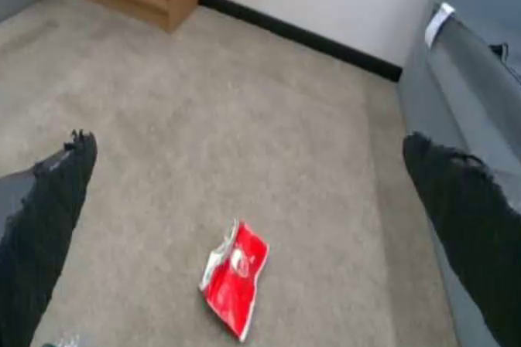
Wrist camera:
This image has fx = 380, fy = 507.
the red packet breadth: 8.8 cm
